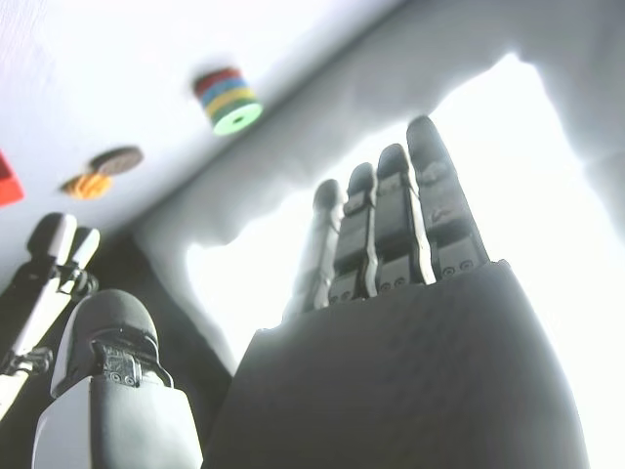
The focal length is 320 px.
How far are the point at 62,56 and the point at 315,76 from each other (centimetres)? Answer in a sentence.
That's roughly 25.1 centimetres.
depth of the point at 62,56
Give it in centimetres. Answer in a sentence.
It's 15.6 centimetres away.
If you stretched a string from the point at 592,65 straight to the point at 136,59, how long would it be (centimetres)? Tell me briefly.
~35.0 centimetres
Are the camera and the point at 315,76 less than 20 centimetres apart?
No.
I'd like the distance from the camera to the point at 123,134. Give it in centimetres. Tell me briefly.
Somewhere near 26.3 centimetres.
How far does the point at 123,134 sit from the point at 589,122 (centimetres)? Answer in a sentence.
I'd say 39.9 centimetres.
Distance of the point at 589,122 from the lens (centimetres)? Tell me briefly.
Maybe 28.0 centimetres.
